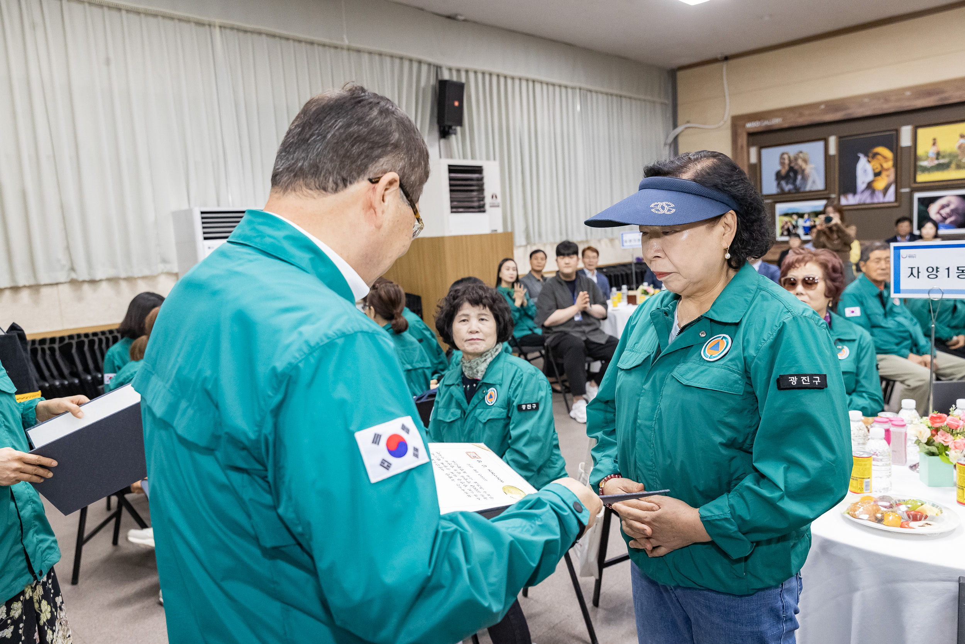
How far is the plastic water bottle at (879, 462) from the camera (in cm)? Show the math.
Endpoints: (876, 425), (883, 493)
Physical size ≈ 21.0 cm
Size in pixels = √((883 - 876)² + (493 - 425)²) = 68 px
Focal length ≈ 630 px
Distance from the camera = focal length · physical size / size in pixels = 630 · 21.0 / 68 = 194.6 cm
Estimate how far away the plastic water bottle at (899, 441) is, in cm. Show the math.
Endpoints: (898, 417), (898, 465)
Physical size ≈ 16.2 cm
Size in pixels = 465 - 417 = 48 px
Distance from the camera = focal length · physical size / size in pixels = 630 · 16.2 / 48 = 212.6 cm
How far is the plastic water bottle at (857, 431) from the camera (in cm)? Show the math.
Endpoints: (857, 410), (860, 450)
Physical size ≈ 13.5 cm
Size in pixels = √((860 - 857)² + (450 - 410)²) = 40 px
Distance from the camera = focal length · physical size / size in pixels = 630 · 13.5 / 40 = 212.6 cm
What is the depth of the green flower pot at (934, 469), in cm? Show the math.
Endpoints: (918, 469), (954, 469)
Physical size ≈ 10.9 cm
Size in pixels = 954 - 918 = 36 px
Distance from the camera = focal length · physical size / size in pixels = 630 · 10.9 / 36 = 190.8 cm
